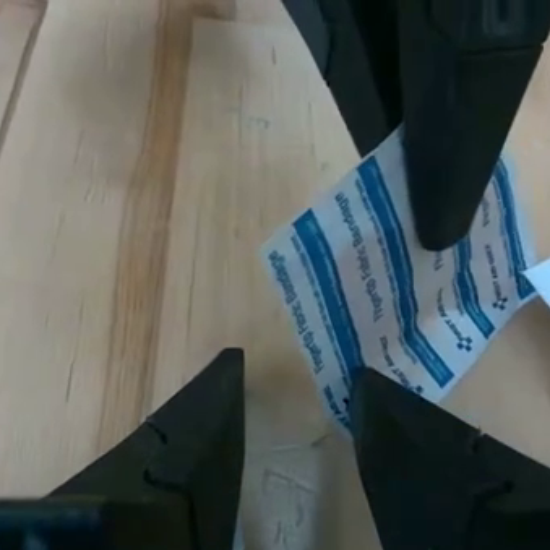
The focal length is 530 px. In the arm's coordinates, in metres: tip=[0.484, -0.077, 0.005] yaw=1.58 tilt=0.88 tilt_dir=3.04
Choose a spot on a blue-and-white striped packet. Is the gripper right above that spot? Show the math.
Blue-and-white striped packet: at (377, 284)
Where the gripper would land: (298, 388)
Gap right in the picture ~ 0.009 m
Gap up in the picture ~ 0.011 m
Picture right, in the arm's axes = (cos(yaw), sin(yaw)) = (cos(1.58), sin(1.58)) = (-0.009, 1.000)
Picture up, in the arm's axes = (-sin(yaw), cos(yaw)) = (-1.000, -0.009)
Move = gap right * picture right + gap up * picture up = 0.009 * (-0.009, 1.000) + 0.011 * (-1.000, -0.009) = (-0.011, 0.009) m
Goal = tip + move = (0.484, -0.077) + (-0.011, 0.009) = (0.473, -0.068) m
Length of the move = sqrt((-0.011)**2 + 0.009**2) = 0.014 m
Lined up (within 0.02 m)? 0.014 < 0.02, so yes
